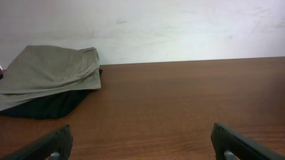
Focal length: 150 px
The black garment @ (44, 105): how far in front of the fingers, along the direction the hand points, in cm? 23.0
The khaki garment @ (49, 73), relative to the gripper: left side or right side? left
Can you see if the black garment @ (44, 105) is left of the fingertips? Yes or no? yes
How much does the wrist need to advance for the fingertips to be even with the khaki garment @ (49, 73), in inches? 13.0
